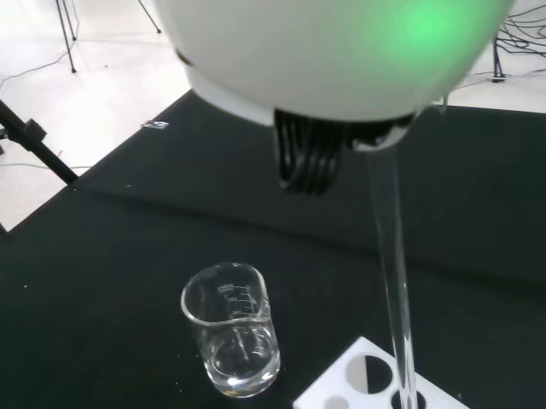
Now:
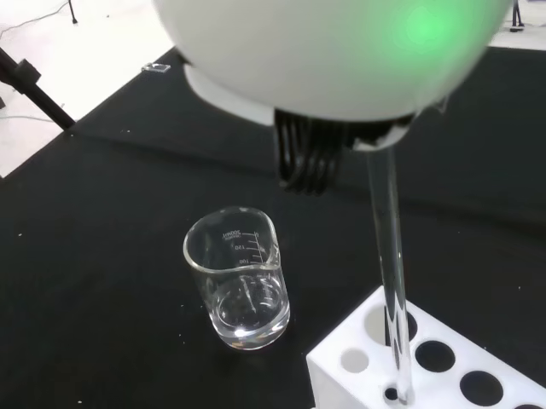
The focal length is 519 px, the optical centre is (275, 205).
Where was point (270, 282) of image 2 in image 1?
[261, 332]
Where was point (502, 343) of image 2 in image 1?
[475, 390]
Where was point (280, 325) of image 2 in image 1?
[270, 373]
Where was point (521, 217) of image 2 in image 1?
[494, 270]
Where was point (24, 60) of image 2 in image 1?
[31, 120]
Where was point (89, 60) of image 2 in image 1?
[88, 109]
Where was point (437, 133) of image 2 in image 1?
[416, 189]
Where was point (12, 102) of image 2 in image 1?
[10, 150]
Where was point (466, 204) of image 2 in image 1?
[443, 256]
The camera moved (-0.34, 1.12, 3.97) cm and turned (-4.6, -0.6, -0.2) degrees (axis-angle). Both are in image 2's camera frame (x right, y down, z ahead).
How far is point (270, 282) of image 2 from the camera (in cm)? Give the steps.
In image 1: (261, 332)
Lens distortion: small
With the camera's turn undone = (261, 332) rotated by (4.6, 0.6, 0.2) degrees = (266, 289)
Shift in y = 289 − 282 = 7 px, too small to triangulate
Estimated depth ≈ 38.7 cm
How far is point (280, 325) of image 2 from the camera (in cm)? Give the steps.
In image 1: (270, 373)
Lens distortion: small
With the camera's turn undone = (270, 373) rotated by (4.6, 0.6, 0.2) degrees = (275, 328)
Shift in x = 275 − 280 = -5 px, too small to triangulate
Estimated depth ≈ 41.7 cm
